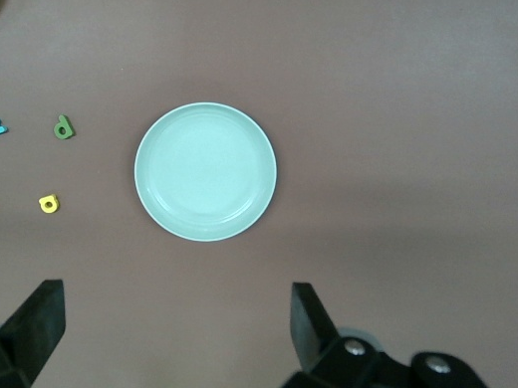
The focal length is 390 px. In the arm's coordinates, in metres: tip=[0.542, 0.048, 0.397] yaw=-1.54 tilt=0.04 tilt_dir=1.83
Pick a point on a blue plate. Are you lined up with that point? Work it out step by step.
Blue plate: at (205, 171)
Going straight down, the gripper lands at: (208, 157)
Error right in the image ≈ -0.005 m
Error up in the image ≈ -0.020 m
Image right, in the arm's axes = (cos(yaw), sin(yaw)) = (cos(-1.54), sin(-1.54)) = (0.031, -1.000)
Image up, in the arm's axes = (-sin(yaw), cos(yaw)) = (1.000, 0.031)
Move = error right × image right + error up × image up = -0.005 × (0.031, -1.000) + (-0.020) × (1.000, 0.031) = (-0.020, 0.004) m
Goal = tip + move = (0.542, 0.048) + (-0.020, 0.004) = (0.522, 0.052) m
Distance to move = √((-0.020)² + 0.004²) = 0.02040 m
Lined up (within 0.02 m)? 0.02040 ≥ 0.02, so no
